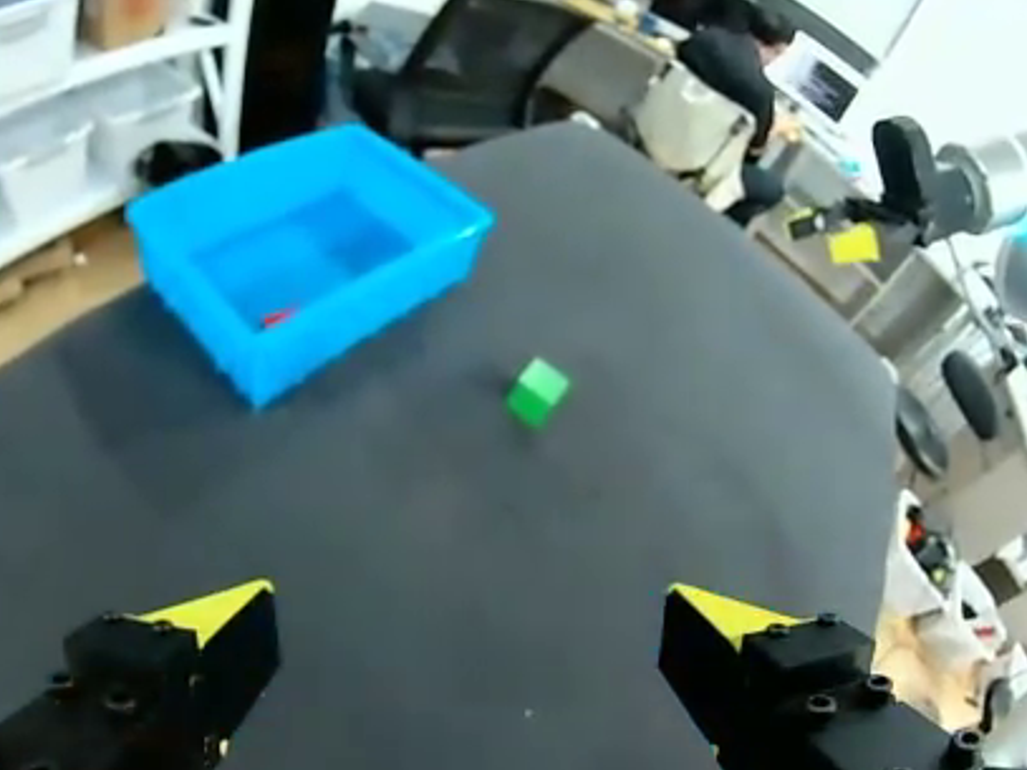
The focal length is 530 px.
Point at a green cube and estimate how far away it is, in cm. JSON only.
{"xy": [538, 390], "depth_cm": 36.8}
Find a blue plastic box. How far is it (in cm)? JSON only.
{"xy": [286, 251], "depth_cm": 40.8}
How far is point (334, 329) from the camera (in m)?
0.333
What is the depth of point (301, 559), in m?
0.276
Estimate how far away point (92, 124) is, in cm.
97.9
